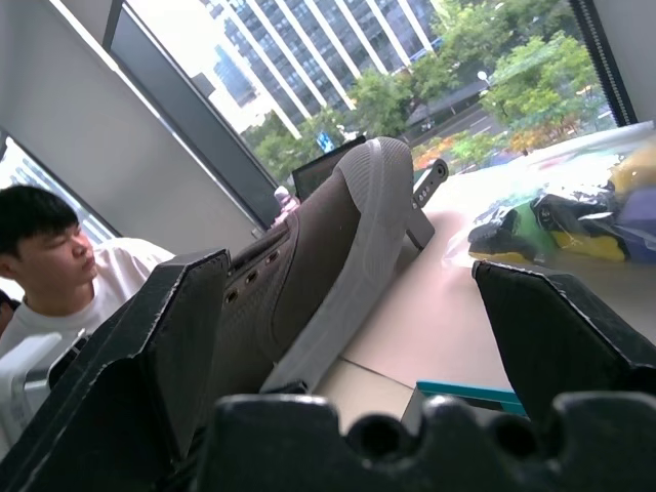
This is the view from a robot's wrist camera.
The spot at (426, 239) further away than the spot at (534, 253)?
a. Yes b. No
a
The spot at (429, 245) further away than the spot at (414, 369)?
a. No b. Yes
b
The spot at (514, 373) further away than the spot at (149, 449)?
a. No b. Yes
b
